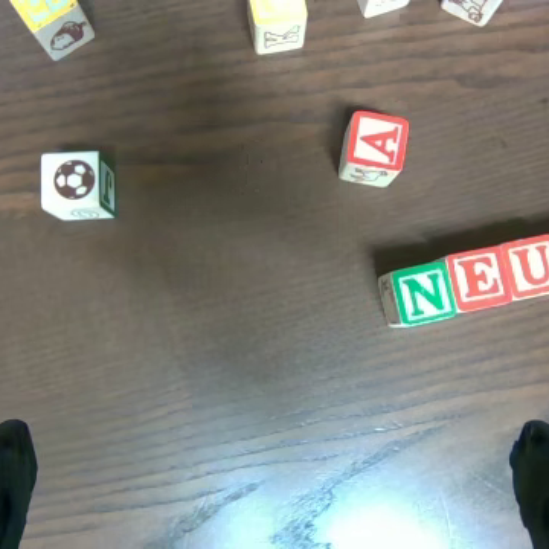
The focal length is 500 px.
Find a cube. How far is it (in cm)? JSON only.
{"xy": [281, 40], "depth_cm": 28.4}
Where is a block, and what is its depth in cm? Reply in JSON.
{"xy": [375, 139], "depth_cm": 26.0}
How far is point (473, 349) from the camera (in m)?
0.28
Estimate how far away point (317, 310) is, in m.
0.28
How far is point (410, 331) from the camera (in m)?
0.28
